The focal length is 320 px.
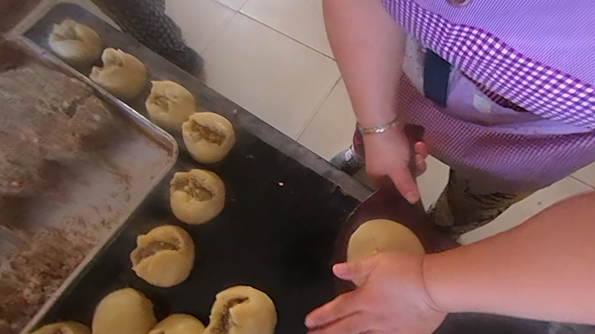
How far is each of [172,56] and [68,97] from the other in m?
0.85

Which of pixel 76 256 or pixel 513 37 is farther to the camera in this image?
pixel 76 256

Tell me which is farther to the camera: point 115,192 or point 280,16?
point 280,16

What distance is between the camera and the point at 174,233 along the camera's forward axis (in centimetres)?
42.8

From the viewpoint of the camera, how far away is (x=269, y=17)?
1712mm

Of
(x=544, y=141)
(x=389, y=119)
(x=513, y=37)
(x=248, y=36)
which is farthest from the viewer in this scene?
(x=248, y=36)

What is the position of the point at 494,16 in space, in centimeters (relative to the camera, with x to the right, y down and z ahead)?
(12.5, -9.5, 20.4)

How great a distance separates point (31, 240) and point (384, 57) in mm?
558

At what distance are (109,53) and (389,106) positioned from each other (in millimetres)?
442

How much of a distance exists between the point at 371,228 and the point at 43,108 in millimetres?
514

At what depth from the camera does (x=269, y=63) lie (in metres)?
1.73

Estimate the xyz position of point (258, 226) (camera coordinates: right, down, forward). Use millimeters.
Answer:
(-58, 89, 482)

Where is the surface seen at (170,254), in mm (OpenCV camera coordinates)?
(-163, 112, 415)

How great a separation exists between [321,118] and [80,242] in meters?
0.97

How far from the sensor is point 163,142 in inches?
19.69

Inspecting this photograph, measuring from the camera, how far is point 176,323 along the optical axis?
402 millimetres

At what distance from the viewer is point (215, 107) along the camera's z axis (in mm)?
553

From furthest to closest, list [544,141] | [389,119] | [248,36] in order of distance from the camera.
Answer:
[248,36] > [544,141] > [389,119]

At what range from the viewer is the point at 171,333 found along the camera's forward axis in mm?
387

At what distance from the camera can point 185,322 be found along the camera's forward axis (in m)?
0.41

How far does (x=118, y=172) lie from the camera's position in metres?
0.50

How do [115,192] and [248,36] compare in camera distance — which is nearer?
[115,192]

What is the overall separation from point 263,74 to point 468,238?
4.063 ft
